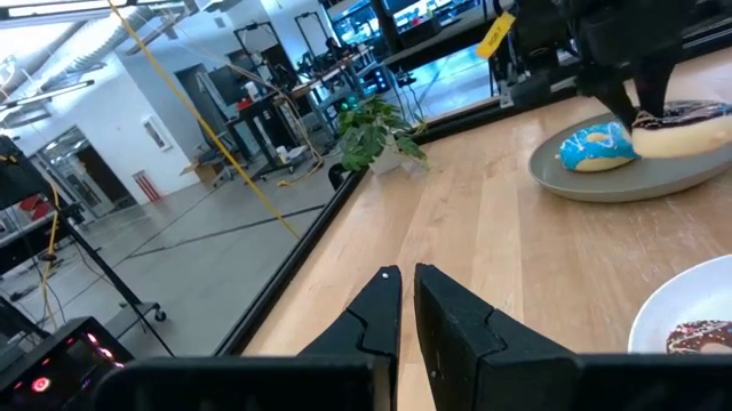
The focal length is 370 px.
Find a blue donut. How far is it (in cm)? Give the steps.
Location: (596, 145)
Opposite edges: (590, 124), (602, 169)
Size in the image = √((602 - 590)² + (169 - 124)²) = 47 px
Physical size ≈ 5.3 cm
Distance from the camera = focal length · physical size / size in the image = 370 · 5.3 / 47 = 41.7 cm
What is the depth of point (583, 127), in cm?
47.9
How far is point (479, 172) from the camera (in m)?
0.547
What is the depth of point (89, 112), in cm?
482.0
